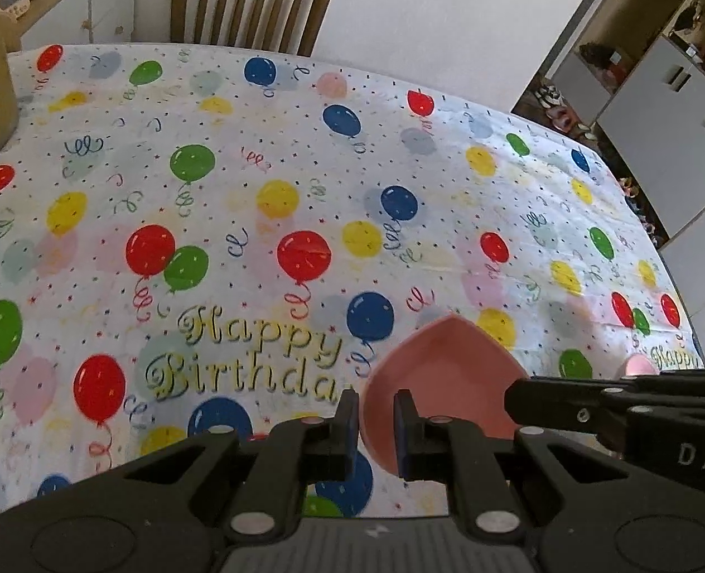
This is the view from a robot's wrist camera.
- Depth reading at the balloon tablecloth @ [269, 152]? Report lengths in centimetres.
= 39.5
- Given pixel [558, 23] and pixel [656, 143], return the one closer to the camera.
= pixel [558, 23]
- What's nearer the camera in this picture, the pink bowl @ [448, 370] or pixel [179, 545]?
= pixel [179, 545]
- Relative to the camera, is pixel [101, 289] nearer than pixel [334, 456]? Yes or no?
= no
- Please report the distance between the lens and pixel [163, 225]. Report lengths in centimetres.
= 31.9
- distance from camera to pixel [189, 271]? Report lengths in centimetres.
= 30.4
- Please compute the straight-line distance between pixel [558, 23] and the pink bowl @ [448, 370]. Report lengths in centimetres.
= 137.7
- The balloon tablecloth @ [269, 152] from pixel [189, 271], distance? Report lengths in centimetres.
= 15.7
